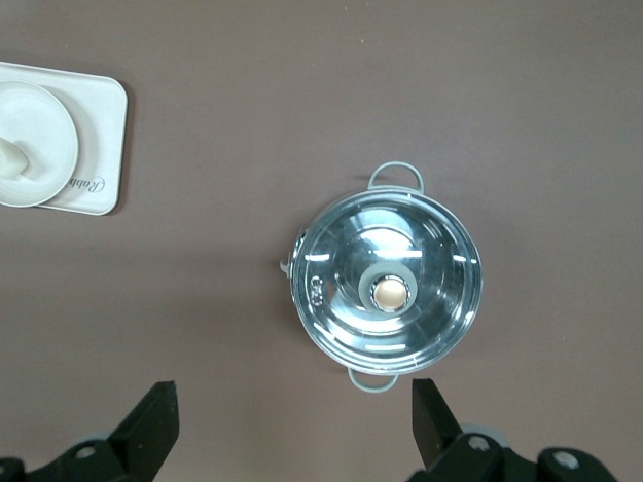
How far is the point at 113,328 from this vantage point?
673 millimetres

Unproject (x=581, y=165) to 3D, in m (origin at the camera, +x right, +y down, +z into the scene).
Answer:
(0.401, -0.116, 0.608)

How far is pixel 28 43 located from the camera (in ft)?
2.09

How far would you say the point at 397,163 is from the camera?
60.8 centimetres

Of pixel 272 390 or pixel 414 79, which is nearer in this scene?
pixel 414 79

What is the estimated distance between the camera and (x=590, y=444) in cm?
64.7

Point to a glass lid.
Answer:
(386, 291)

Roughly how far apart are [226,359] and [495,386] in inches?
17.57

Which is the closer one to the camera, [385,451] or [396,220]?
[396,220]

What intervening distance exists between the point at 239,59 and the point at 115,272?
40.4 cm

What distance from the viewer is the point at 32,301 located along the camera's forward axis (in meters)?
0.68

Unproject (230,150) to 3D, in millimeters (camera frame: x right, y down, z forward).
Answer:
(-145, -145, 636)

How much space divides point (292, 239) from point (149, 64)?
0.36 meters

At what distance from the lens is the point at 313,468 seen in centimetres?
67.7

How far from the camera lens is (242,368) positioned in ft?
2.19

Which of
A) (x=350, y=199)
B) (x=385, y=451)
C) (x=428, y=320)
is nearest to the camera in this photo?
(x=350, y=199)

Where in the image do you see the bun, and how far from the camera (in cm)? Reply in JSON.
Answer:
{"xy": [5, 155], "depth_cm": 61.3}

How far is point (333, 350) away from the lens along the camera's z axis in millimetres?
522

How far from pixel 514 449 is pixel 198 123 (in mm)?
745
